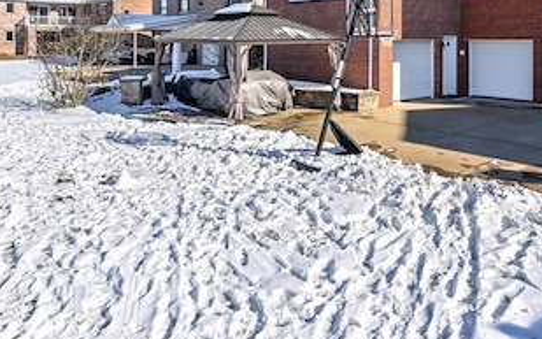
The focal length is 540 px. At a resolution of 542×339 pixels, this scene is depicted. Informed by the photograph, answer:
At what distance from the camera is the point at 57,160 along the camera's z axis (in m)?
9.12

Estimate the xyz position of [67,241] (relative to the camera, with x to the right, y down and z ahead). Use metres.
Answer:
(-2.06, 0.71, 5.81)

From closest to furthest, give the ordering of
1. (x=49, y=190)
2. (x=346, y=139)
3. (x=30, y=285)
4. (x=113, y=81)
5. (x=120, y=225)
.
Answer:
(x=30, y=285) < (x=120, y=225) < (x=49, y=190) < (x=346, y=139) < (x=113, y=81)

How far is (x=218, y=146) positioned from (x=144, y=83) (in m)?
8.30

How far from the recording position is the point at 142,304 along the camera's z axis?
455 centimetres

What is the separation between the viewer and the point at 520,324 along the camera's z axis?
4.14m

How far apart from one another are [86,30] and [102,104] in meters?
2.45

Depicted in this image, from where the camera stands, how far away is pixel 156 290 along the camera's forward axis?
4745mm

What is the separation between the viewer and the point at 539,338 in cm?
398

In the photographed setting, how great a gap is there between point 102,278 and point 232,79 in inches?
386

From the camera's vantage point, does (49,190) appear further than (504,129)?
No

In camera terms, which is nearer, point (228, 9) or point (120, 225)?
point (120, 225)

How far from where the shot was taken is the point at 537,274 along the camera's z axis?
4.79m

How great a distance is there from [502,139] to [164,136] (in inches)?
268

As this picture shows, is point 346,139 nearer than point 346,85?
Yes

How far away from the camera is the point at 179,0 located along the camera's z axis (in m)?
34.0

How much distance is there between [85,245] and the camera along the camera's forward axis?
5.72 m

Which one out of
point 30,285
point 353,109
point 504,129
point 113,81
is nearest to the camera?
point 30,285

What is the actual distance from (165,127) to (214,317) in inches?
332

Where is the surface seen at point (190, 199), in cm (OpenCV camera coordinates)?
(-100, 35, 703)

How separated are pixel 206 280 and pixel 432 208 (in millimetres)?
2996

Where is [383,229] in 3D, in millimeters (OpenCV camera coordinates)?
(1219, 626, 5896)

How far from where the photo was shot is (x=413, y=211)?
251 inches
